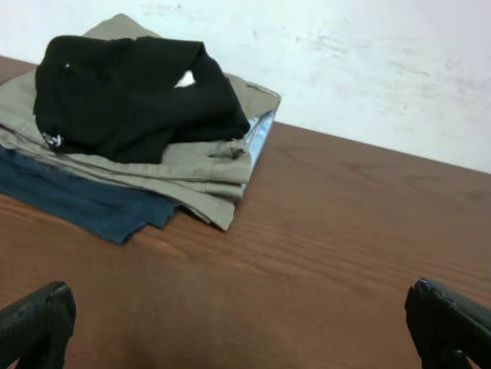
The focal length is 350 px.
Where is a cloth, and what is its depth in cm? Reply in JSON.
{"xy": [113, 112], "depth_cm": 32.9}
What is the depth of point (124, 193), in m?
0.33
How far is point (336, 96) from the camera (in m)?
0.58
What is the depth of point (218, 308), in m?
0.28
